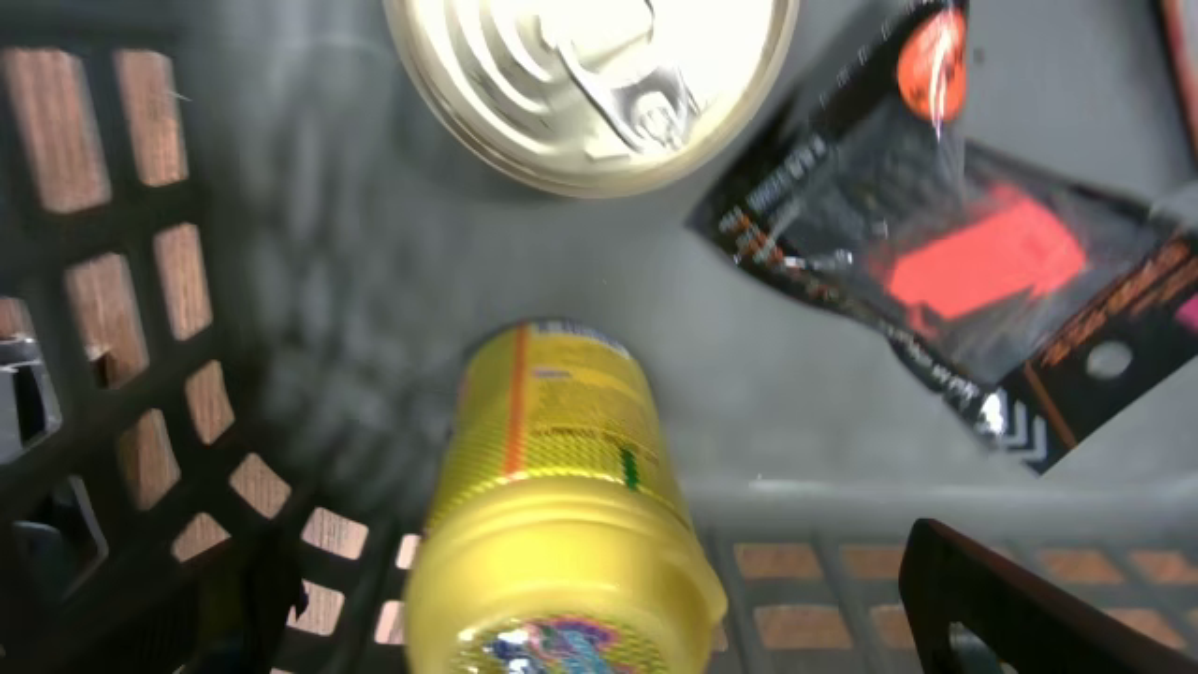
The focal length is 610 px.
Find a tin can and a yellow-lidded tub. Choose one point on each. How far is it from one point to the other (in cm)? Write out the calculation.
Tin can: at (592, 92), depth ≈ 12.0 cm
Yellow-lidded tub: at (564, 583), depth ≈ 9.4 cm
Difference in the image plane ≈ 8.6 cm
Depth difference = 12.0 − 9.4 = 2.6 cm
Distance = √(difference in the image plane² + depth difference²) = √(8.6² + 2.6²) = 9.0 cm
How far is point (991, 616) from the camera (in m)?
0.074
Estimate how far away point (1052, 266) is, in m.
0.164
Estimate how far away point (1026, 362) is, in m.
0.182
